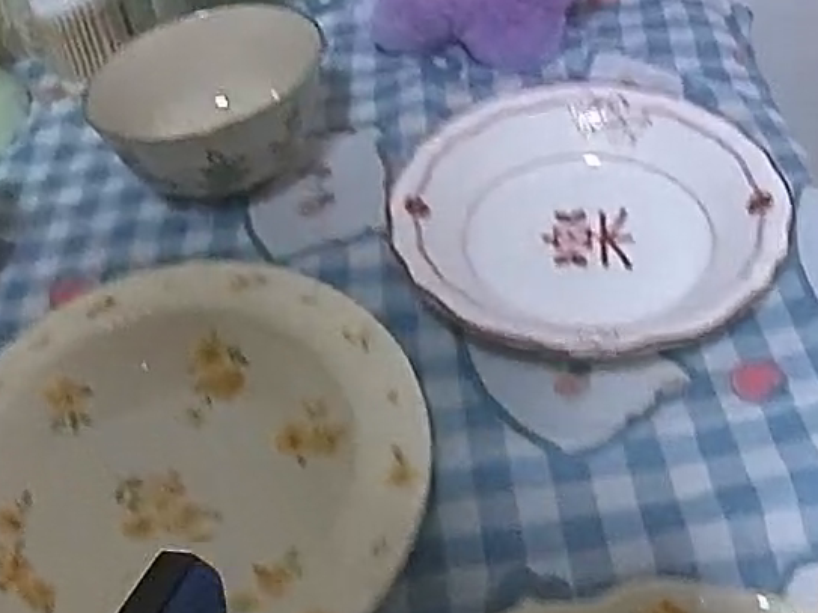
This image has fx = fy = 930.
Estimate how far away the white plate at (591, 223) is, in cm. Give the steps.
Real size ≈ 17.6 cm
Opposite edges: (390, 193), (785, 250)
Apparent size = √((785 − 390)² + (250 − 193)²) = 399 px
Depth = focal length × real size / apparent size = 930 × 17.6 / 399 = 41.0 cm
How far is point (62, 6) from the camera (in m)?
0.507
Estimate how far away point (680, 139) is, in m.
0.447
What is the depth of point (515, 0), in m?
0.505
